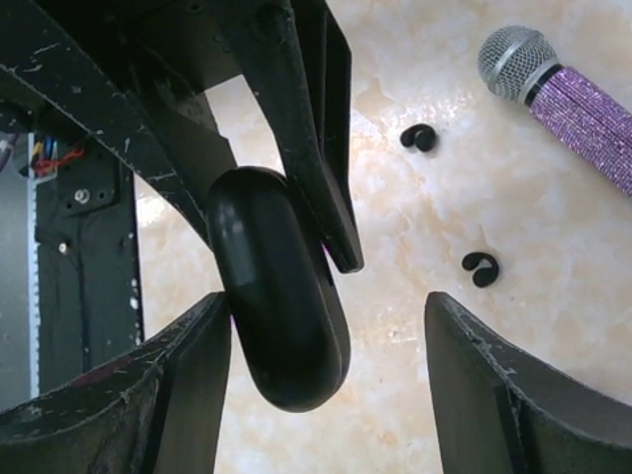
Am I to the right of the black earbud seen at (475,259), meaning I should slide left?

no

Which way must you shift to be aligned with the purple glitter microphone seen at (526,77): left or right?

right

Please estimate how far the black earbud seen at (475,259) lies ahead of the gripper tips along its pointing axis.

approximately 0.165 m

